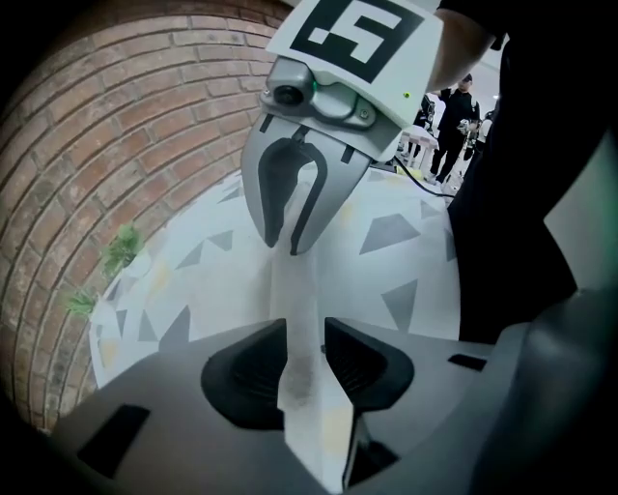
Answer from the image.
Q: What's the distance to point (359, 197) from the camera position?
A: 0.279 m
Q: For this image, determine the depth of point (197, 278).
A: 0.191 m
Q: Say which is more distant from the camera: point (262, 235) or point (393, 175).
A: Point (393, 175)
Q: Point (395, 269) to point (197, 278), how far?
A: 0.286 m
Q: Looking at this photo, what's the depth of point (395, 269)?
A: 0.174 m
Q: Ranking point (181, 261) and point (276, 161) by distance from the camera, which comes out farther?
A: Point (181, 261)
